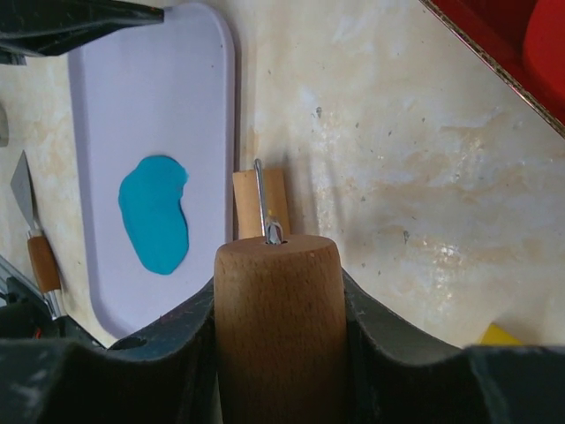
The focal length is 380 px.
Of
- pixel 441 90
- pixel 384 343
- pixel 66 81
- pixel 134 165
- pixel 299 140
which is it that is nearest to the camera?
pixel 384 343

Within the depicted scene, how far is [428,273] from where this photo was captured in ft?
0.633

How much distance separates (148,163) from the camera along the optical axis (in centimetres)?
32.9

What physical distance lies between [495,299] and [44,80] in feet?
1.613

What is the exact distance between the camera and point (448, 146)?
17.6 cm

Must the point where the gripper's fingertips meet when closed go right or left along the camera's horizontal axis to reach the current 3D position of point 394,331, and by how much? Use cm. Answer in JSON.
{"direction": "right", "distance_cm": 2.1}

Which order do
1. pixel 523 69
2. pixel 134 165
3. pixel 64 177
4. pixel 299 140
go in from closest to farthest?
pixel 523 69
pixel 299 140
pixel 134 165
pixel 64 177

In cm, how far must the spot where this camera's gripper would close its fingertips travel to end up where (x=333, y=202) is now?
8.4

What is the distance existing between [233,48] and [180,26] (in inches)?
2.36

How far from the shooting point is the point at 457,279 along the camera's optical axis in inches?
7.25

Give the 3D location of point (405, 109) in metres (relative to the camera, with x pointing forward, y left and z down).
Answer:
(0.186, -0.061, -0.051)

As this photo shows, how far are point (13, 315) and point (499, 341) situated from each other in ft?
2.078

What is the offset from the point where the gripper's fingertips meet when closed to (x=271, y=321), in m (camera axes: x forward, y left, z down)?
(-0.065, 0.004, 0.002)

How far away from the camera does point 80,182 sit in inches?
15.85

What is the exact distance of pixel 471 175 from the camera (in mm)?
172

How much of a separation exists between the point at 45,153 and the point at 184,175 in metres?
0.279

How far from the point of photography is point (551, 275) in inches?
6.23

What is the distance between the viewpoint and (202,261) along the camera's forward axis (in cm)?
30.8

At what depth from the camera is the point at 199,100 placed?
27.6cm

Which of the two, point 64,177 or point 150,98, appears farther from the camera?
point 64,177

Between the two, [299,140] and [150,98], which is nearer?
[299,140]

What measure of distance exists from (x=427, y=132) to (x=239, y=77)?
0.130 metres

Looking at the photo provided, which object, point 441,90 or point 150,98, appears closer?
point 441,90

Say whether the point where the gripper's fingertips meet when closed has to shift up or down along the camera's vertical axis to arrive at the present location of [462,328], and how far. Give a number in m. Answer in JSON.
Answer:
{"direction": "down", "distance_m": 0.037}

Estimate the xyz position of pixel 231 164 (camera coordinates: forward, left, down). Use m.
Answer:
(0.264, 0.035, -0.032)

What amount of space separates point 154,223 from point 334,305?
281mm

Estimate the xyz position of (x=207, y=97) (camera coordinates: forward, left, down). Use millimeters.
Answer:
(271, 53, -80)
